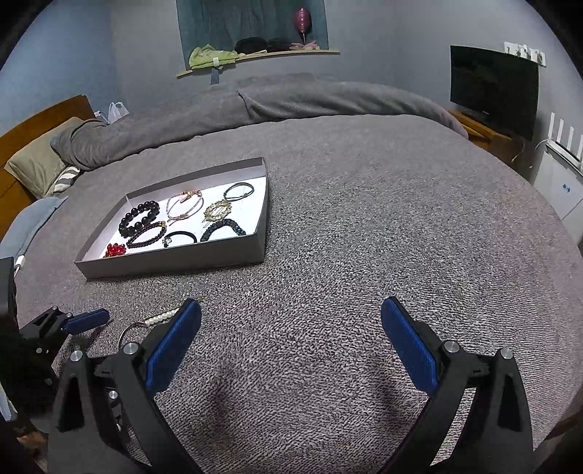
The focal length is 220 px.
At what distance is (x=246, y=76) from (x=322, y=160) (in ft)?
6.710

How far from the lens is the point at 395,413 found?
0.336ft

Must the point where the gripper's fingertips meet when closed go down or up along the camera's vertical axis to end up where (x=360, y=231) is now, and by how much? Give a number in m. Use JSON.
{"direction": "up", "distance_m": 0.045}

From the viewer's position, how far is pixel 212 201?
0.326m

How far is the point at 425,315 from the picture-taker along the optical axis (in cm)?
14.9

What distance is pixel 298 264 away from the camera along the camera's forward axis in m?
0.210

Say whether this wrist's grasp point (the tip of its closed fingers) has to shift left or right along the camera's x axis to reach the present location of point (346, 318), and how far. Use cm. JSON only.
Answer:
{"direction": "right", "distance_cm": 4.3}

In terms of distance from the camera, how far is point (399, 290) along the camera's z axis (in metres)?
0.170

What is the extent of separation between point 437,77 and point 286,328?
2139 mm

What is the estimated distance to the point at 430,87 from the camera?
1319 mm

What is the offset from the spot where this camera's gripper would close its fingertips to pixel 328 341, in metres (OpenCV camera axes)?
(0.028, 0.037, 0.018)

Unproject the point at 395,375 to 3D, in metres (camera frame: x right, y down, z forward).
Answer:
(0.075, 0.095, 0.122)

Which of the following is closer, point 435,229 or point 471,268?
point 471,268

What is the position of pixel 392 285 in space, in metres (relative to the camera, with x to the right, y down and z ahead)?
(0.089, 0.039, 0.175)

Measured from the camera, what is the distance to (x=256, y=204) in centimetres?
29.8

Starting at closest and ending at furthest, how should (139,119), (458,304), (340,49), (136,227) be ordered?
(458,304) → (136,227) → (139,119) → (340,49)

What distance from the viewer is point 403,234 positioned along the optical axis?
0.714 feet

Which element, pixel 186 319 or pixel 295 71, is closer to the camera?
pixel 186 319

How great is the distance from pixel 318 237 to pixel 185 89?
237.4 centimetres

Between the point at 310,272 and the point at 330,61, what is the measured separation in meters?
2.363

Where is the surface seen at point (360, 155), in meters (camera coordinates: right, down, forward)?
(0.134, -0.157, 0.384)

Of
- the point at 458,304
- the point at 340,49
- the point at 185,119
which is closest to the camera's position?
the point at 458,304

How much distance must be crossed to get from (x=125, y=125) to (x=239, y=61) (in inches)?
56.38

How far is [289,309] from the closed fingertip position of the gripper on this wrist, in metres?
0.048

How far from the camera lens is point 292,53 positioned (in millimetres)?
1618

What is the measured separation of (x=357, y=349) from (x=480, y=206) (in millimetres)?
273

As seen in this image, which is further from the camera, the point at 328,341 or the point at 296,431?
the point at 328,341
